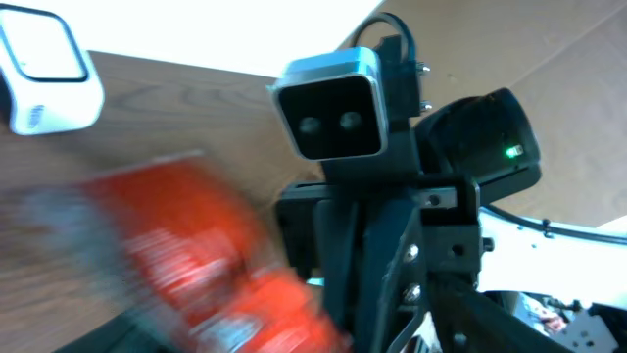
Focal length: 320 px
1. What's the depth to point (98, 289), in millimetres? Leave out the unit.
323
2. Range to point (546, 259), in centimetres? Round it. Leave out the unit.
25
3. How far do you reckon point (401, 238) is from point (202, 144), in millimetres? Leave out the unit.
497
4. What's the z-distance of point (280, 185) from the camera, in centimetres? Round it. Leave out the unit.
66
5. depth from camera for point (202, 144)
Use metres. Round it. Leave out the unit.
0.56
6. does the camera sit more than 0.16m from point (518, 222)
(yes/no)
yes
